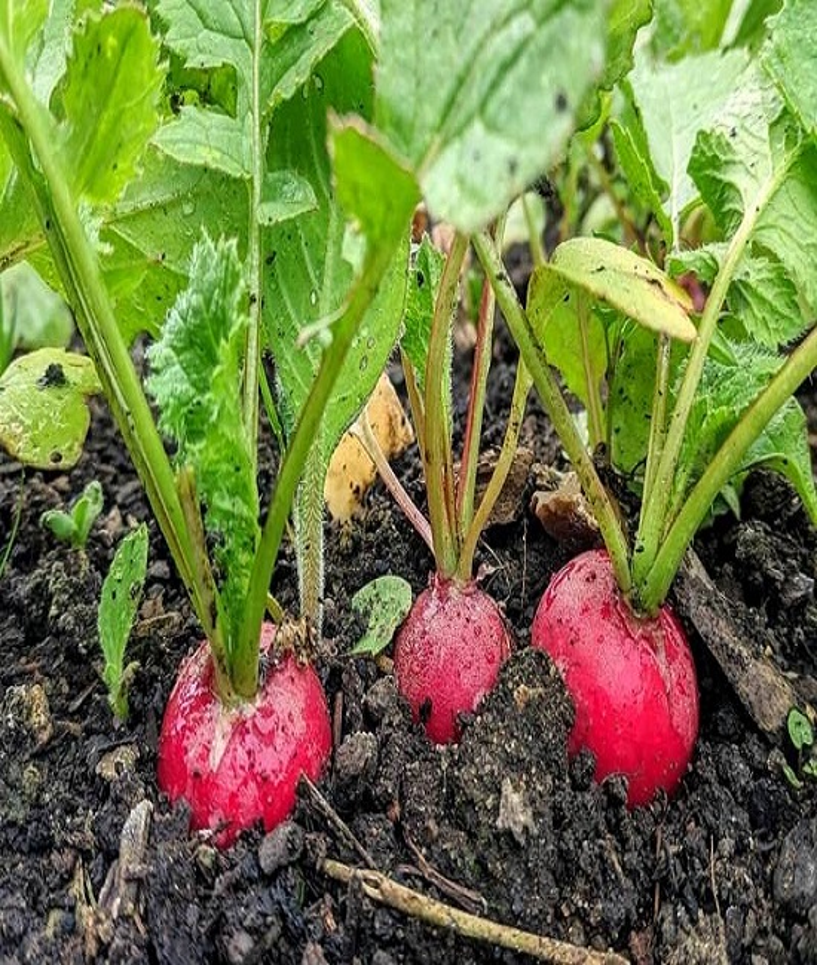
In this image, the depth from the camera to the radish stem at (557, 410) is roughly 14 inches.
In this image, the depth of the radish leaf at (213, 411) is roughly 13 inches.
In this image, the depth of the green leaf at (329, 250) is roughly 16 inches.
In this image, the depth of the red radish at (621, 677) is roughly 15 inches.
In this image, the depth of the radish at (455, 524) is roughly 15 inches.
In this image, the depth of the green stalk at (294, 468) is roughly 13 inches.
